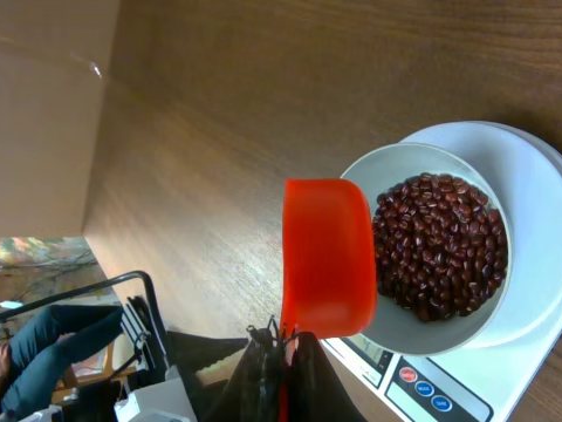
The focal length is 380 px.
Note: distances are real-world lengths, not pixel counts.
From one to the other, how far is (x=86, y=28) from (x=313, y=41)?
2.016 ft

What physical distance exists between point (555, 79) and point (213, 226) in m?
0.397

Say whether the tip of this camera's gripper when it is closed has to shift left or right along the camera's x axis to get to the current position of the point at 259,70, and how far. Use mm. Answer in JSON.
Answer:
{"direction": "left", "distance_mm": 28}

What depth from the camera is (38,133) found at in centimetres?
81.5

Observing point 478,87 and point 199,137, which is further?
point 199,137

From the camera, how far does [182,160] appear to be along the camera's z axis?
57.7 cm

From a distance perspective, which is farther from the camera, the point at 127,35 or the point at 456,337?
the point at 127,35

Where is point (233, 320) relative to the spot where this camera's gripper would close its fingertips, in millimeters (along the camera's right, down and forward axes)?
(-61, 101, 379)

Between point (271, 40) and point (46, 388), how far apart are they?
56.19 inches

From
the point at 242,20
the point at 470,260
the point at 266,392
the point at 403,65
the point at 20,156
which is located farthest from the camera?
the point at 20,156

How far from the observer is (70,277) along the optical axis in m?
2.392

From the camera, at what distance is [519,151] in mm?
212

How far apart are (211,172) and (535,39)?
15.19 inches

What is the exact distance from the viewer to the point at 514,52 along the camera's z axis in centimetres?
24.9

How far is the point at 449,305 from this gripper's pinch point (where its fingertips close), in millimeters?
172

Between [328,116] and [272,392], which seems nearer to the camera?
[272,392]

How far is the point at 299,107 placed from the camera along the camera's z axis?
1.305 ft

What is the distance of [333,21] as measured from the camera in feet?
1.204

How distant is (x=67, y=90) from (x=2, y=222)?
326 mm

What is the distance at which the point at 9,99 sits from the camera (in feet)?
2.499

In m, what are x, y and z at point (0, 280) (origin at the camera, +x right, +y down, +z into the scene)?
(-1.578, 0.393, 2.167)

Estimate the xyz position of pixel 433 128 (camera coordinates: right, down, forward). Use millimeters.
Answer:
(103, -55, 251)

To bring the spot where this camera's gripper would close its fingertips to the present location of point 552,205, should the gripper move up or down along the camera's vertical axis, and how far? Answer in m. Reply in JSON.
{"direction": "up", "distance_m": 0.038}

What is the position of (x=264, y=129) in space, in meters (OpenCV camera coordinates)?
(-0.019, -0.094, 0.439)

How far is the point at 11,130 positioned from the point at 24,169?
0.087 metres

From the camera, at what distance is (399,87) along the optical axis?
1.023ft

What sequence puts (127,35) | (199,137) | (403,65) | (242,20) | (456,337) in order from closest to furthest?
(456,337)
(403,65)
(242,20)
(199,137)
(127,35)
